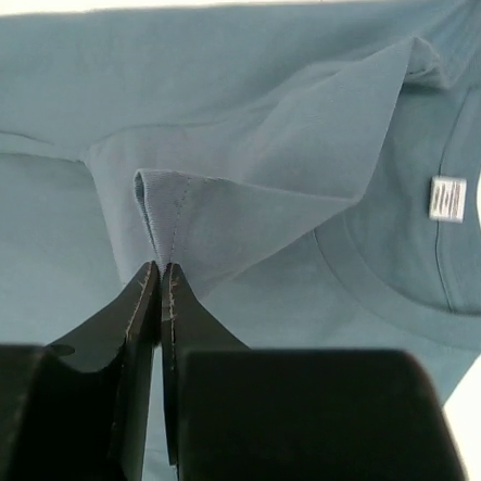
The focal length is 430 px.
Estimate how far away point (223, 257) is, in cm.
16.3
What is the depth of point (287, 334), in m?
0.315
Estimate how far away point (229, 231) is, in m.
0.166
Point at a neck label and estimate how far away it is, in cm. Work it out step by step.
Pixel: (447, 198)
Endpoints: (445, 221), (449, 177)
Size in the image = sqrt((449 - 445)^2 + (221 - 177)^2) = 44 px
Actual size ≈ 2.7 cm
Depth = focal length * actual size / size in the image = 430 * 2.7 / 44 = 26.4 cm
